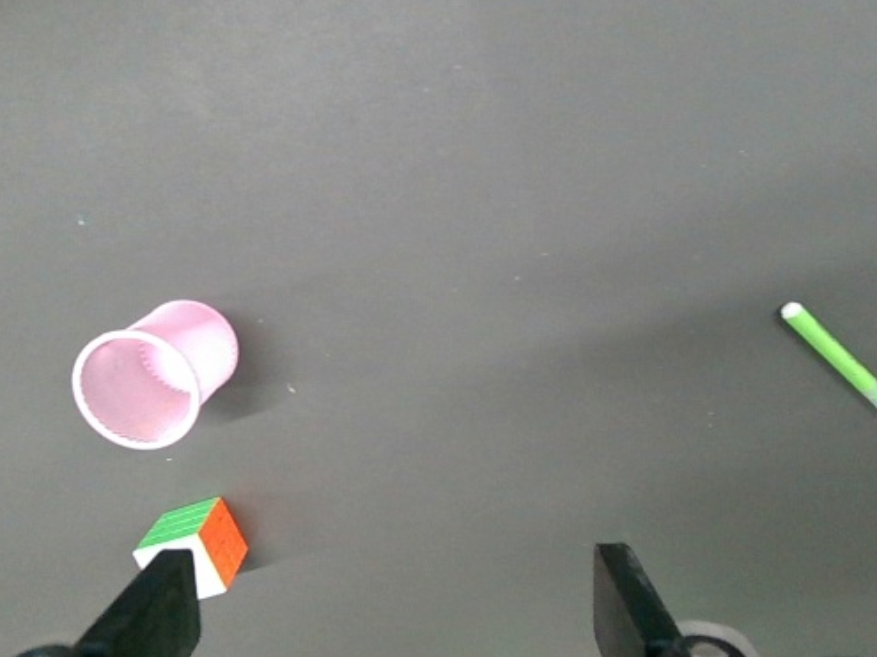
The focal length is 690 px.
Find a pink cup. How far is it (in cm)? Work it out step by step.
Position in the image: (146, 376)
Opposite edges: (84, 415), (236, 339)
Span in the image = √((236 - 84)² + (415 - 339)²) = 170 px
Physical span ≈ 12.3 cm
Distance from the camera = focal length · physical span / span in the image = 690 · 12.3 / 170 = 49.9 cm
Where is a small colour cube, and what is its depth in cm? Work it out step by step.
Position in the image: (201, 528)
Opposite edges: (158, 520), (239, 563)
Span in the image = √((239 - 158)² + (563 - 520)²) = 92 px
Physical span ≈ 8.0 cm
Distance from the camera = focal length · physical span / span in the image = 690 · 8.0 / 92 = 60.0 cm
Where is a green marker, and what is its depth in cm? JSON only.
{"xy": [796, 316], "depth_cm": 52.2}
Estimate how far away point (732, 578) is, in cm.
60.7
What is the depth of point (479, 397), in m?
0.566
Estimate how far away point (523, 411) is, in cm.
56.8
